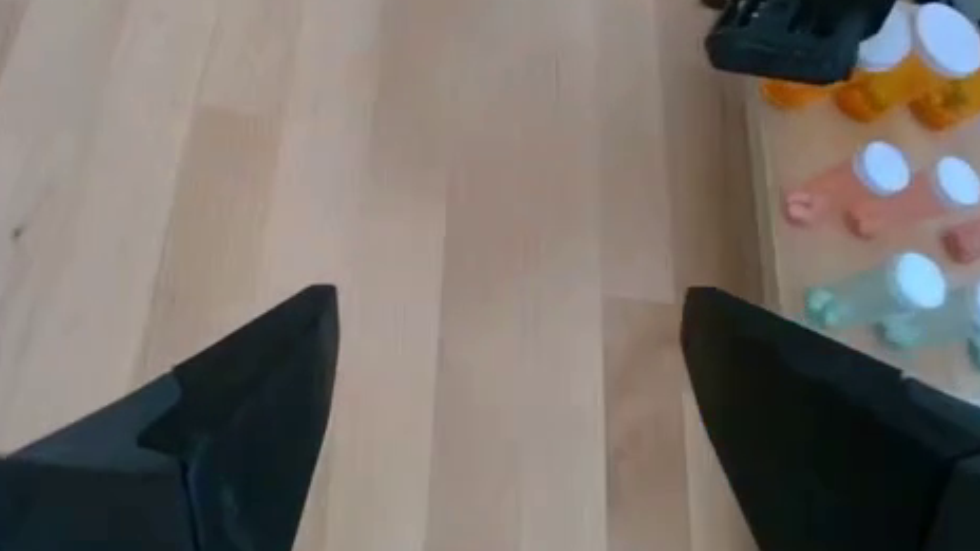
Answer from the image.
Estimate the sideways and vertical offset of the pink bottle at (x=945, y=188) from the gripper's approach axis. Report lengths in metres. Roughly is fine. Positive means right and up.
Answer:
0.24, -0.05
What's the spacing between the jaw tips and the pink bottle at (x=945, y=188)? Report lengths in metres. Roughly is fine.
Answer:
0.34
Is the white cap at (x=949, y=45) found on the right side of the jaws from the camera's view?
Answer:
yes
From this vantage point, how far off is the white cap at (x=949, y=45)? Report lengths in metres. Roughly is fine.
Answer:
0.37
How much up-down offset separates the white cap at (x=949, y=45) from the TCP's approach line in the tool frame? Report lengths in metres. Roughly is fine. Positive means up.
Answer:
0.01
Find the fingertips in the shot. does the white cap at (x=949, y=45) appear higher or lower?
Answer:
higher
